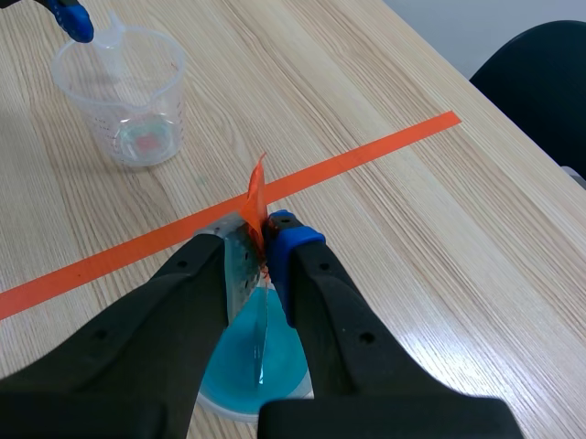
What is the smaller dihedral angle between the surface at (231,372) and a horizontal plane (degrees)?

Approx. 6 deg

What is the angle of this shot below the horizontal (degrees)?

Approx. 61 deg

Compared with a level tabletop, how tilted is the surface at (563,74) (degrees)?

Approx. 62 deg

